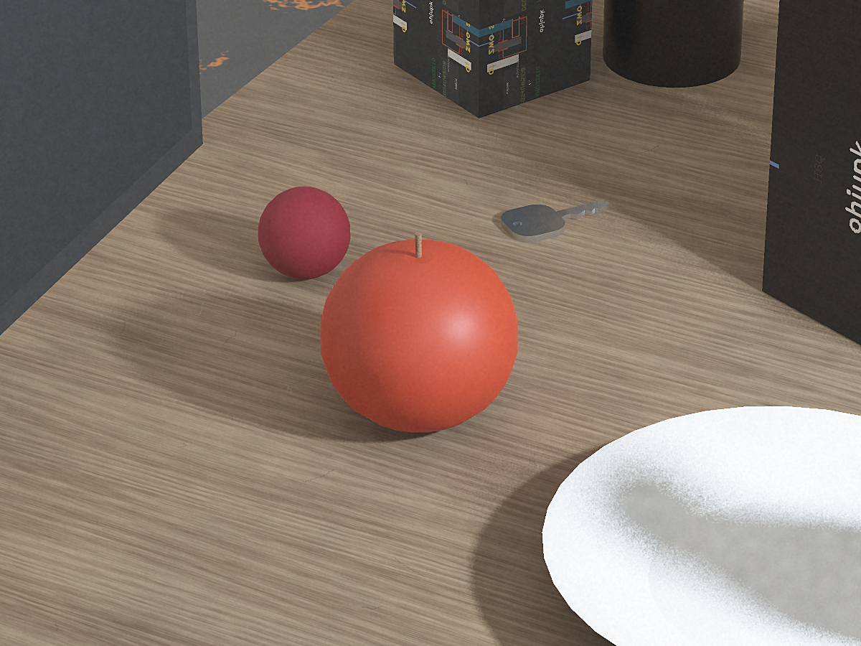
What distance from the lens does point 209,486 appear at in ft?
3.99

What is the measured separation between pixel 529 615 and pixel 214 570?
0.394 ft

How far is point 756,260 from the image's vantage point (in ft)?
4.47

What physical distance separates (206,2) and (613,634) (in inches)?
89.25

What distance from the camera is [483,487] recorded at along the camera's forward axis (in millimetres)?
1215

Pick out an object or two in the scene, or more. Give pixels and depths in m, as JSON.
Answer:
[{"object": "key", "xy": [544, 220], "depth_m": 1.385}]

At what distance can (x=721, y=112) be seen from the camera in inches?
58.20

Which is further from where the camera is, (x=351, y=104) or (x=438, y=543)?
(x=351, y=104)

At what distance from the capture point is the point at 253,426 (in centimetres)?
125.2

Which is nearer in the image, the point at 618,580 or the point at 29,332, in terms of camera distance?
the point at 618,580

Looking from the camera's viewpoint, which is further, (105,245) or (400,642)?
(105,245)

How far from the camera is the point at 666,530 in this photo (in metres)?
1.18

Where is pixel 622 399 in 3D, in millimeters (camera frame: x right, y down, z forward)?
(78, 31, 1267)

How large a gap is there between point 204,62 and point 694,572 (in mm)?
2082

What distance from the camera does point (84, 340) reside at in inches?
51.47

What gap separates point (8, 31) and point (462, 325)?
9.53 inches

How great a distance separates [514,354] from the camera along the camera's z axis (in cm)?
123.3

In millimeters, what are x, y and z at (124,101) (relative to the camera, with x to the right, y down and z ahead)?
(-111, -80, 1136)
